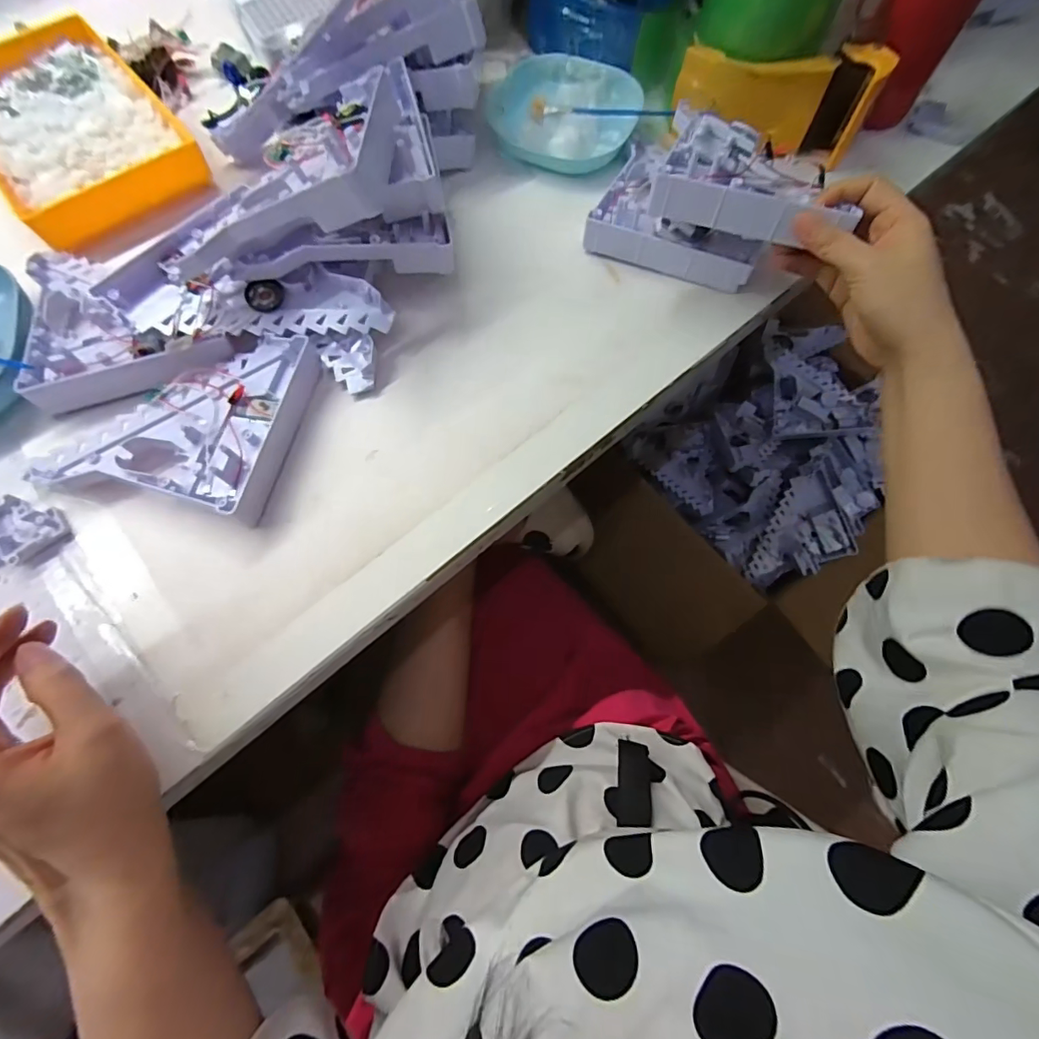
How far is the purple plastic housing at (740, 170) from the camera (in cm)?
34.2
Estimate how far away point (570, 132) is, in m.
0.453
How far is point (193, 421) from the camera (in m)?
0.327
